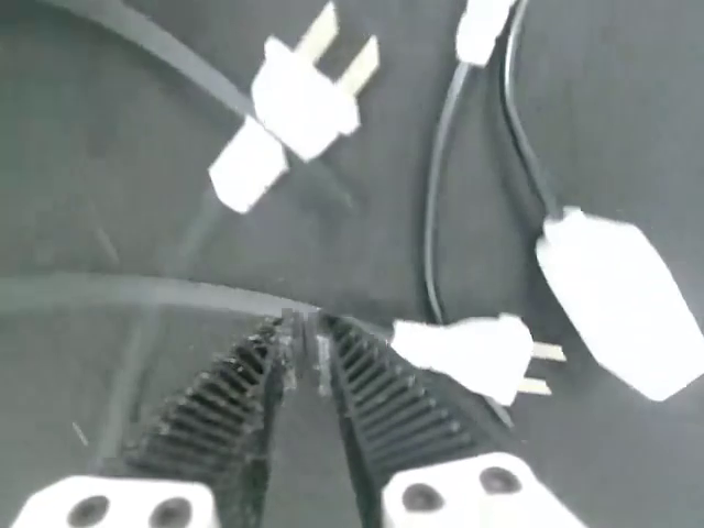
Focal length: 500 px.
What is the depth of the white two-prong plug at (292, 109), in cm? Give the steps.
Physical span: about 2.7 cm
Edges: (252, 92), (346, 134)
Span in the image = sqrt((346 - 252)^2 + (134 - 92)^2) = 103 px
Distance = focal length * physical span / span in the image = 500 * 2.7 / 103 = 13.1 cm
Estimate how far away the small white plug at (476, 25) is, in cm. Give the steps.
Physical span: about 1.1 cm
Edges: (461, 19), (499, 35)
Span in the image = sqrt((499 - 461)^2 + (35 - 19)^2) = 41 px
Distance = focal length * physical span / span in the image = 500 * 1.1 / 41 = 13.4 cm
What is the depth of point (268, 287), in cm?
14.5
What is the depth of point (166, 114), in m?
0.127
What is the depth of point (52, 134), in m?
0.126
